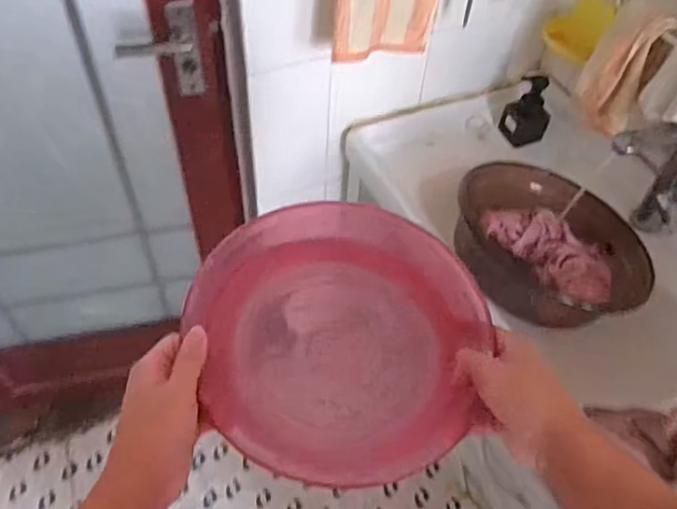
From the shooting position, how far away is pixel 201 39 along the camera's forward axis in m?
0.811

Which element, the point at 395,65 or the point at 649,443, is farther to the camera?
the point at 395,65

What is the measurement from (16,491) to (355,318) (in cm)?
121.9

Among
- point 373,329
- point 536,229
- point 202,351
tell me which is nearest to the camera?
point 202,351

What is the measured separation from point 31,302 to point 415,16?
0.931 m

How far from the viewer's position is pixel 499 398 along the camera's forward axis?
43.0 cm

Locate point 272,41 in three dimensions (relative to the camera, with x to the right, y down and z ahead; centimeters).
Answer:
(-10.2, -32.8, 87.1)

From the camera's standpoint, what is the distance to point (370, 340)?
537 mm

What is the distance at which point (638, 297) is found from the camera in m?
0.925

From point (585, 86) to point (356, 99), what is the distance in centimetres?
38.0

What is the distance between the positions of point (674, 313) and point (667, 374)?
0.311 ft

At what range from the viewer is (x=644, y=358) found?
36.07 inches

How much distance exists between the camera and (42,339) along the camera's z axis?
48.33 inches

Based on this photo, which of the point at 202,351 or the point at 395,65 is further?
the point at 395,65

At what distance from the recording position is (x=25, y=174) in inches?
37.31

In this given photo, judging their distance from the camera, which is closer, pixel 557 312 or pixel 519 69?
pixel 557 312

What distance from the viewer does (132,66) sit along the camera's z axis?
810mm

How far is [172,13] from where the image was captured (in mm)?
753

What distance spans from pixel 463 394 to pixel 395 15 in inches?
23.14

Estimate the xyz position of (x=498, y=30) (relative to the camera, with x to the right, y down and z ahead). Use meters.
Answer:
(0.280, -0.394, 1.008)

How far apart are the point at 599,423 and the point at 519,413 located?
45.3cm

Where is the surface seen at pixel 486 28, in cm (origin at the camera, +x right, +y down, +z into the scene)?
(26.0, -39.6, 100.4)

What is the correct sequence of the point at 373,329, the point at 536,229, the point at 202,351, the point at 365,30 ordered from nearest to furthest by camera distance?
the point at 202,351 < the point at 373,329 < the point at 365,30 < the point at 536,229
